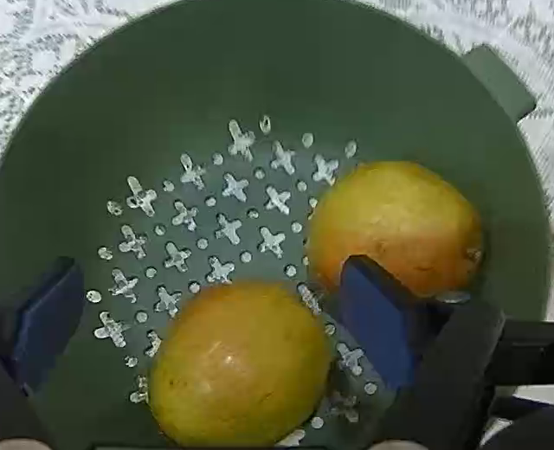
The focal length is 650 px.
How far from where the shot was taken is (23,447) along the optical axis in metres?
0.064

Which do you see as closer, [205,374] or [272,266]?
[205,374]

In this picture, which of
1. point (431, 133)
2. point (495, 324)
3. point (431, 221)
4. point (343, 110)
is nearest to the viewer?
point (495, 324)

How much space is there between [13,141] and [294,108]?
0.129m

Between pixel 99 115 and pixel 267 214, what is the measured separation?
0.089 metres

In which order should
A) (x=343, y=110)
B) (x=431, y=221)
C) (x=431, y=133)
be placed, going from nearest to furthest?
(x=431, y=221)
(x=431, y=133)
(x=343, y=110)

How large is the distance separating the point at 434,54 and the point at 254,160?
10.3 cm

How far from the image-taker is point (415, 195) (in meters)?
0.232

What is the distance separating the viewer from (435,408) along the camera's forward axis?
0.251 ft

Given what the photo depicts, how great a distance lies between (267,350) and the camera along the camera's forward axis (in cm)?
21.1

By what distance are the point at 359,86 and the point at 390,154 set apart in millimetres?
36

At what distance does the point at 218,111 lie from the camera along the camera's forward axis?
28.9cm

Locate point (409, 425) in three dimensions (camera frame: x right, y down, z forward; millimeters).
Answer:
(16, 24, 73)

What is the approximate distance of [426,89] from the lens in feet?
0.809

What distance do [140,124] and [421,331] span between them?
0.189 meters

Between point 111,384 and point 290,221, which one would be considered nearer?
point 111,384

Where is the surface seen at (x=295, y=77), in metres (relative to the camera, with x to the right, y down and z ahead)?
(0.008, -0.063, 0.274)

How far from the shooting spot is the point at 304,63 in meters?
0.267

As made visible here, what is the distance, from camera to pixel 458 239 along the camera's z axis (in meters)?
0.230

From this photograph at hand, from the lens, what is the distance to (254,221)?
0.960 ft

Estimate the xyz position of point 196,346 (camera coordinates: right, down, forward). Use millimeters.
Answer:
(-26, 41, 211)

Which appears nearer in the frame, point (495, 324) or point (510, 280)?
point (495, 324)

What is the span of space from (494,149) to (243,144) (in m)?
0.121
